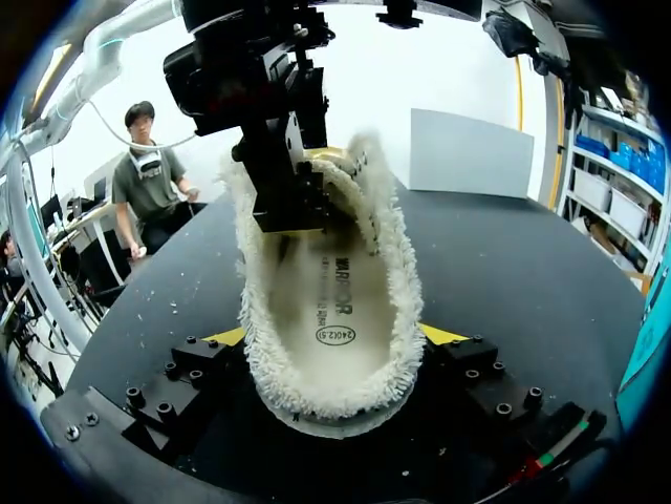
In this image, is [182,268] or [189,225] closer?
[182,268]

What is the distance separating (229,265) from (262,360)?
0.476 ft

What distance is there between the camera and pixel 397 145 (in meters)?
0.395

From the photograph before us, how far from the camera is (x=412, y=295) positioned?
75 millimetres

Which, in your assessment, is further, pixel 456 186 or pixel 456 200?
pixel 456 186

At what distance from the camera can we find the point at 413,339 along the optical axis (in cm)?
6.5

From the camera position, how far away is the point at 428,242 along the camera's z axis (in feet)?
0.670

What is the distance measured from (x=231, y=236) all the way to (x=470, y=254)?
0.825 feet

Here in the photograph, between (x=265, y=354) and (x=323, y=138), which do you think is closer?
(x=265, y=354)

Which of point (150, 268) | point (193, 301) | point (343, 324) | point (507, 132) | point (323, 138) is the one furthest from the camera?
point (507, 132)

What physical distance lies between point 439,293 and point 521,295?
0.075 metres

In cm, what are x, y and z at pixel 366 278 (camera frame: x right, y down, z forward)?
(1.6, 1.7, 12.5)

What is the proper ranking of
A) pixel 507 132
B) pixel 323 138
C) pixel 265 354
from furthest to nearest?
1. pixel 507 132
2. pixel 323 138
3. pixel 265 354

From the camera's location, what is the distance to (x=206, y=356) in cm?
6.2

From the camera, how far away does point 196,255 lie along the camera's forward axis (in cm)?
20.2

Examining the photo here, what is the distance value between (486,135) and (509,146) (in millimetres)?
59

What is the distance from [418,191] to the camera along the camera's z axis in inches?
13.64

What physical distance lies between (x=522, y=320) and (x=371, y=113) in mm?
1522

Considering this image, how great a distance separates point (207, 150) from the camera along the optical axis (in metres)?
1.294

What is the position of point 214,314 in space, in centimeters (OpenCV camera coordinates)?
(-8.5, 4.5, 13.2)

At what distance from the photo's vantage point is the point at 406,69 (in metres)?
1.101

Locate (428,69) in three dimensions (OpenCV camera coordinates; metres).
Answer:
(0.640, -1.270, 1.085)
